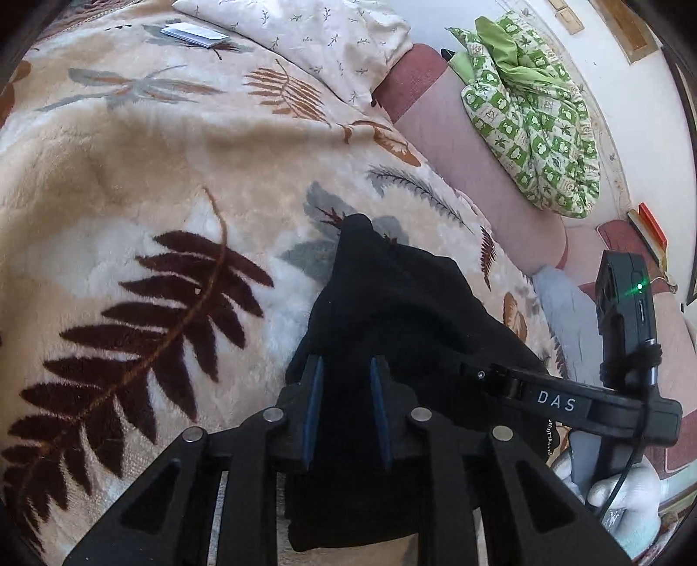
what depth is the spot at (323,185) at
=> In this image, the depth of the spot at (323,185) is roughly 20 centimetres.
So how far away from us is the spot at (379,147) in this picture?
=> Judging by eye, the spot at (379,147) is 33 centimetres from the camera.
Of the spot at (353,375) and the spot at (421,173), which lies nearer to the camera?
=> The nearer to the camera, of the spot at (353,375) and the spot at (421,173), is the spot at (353,375).
